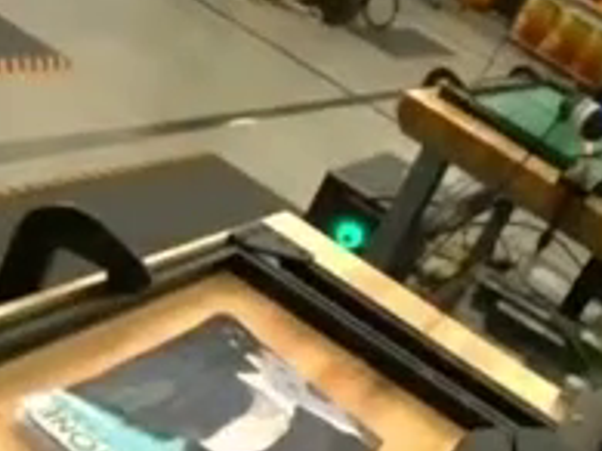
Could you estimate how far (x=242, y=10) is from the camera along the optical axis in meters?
5.67

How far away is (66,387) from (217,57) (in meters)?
4.25

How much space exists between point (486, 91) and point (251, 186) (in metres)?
1.57

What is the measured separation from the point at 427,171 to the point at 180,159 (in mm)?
1699

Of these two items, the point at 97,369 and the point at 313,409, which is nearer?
the point at 97,369

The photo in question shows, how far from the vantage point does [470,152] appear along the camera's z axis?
1838mm

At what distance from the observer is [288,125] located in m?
4.38

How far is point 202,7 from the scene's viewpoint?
5426 millimetres

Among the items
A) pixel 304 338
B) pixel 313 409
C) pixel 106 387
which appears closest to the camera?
pixel 106 387

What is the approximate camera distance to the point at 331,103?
5018 millimetres

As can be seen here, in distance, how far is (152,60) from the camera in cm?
432.7

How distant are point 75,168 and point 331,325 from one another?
2413 mm

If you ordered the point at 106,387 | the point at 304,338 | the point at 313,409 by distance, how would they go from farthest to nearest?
the point at 304,338 > the point at 313,409 > the point at 106,387

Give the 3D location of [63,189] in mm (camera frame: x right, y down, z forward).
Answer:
(-664, -95, 2965)

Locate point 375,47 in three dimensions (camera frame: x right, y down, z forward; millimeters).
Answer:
(476, -1093, 6300)

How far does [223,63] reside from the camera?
4.73 m

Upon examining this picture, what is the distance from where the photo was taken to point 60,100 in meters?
3.54

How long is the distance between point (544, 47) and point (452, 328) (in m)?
1.29

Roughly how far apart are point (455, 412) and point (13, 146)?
2.50 m

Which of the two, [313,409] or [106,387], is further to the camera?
[313,409]

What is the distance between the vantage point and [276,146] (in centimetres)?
407.8

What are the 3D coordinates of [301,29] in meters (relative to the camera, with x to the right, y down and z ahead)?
(0.019, -1.114, 5.880)
